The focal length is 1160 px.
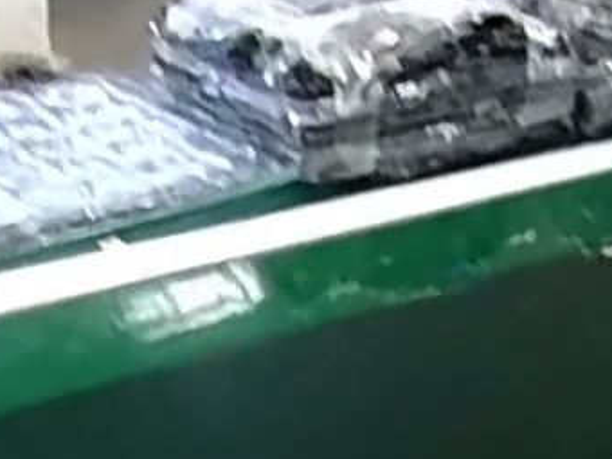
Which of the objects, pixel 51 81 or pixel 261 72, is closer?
pixel 261 72

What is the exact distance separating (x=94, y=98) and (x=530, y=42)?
0.377 metres

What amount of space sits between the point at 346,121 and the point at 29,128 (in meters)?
0.253

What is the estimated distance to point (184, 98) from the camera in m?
0.996

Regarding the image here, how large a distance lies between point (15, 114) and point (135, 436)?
490 millimetres

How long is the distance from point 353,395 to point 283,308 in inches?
16.19

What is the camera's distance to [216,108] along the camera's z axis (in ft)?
3.137

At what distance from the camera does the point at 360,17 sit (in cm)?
96.4

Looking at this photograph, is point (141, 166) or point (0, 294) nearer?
point (0, 294)

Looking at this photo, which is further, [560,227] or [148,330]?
[560,227]

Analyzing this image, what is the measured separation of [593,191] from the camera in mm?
1072

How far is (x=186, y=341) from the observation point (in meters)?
0.855

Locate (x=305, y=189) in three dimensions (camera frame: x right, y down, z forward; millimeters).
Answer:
(-1, -31, 893)

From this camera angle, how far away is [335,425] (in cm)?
132.6

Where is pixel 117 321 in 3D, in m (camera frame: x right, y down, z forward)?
(-0.132, 0.064, 0.816)

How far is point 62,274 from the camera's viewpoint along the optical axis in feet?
2.556

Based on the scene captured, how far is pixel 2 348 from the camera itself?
760 mm

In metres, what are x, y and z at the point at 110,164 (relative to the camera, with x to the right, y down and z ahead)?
(-0.141, -0.047, 0.837)

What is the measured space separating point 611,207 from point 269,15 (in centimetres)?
36.4

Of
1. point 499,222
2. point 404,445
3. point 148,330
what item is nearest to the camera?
point 148,330

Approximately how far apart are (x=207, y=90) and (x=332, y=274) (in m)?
0.188

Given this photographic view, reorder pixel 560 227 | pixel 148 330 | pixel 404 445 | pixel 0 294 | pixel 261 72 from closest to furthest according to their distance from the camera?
pixel 0 294 < pixel 148 330 < pixel 261 72 < pixel 560 227 < pixel 404 445

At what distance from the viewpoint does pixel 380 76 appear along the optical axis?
882mm
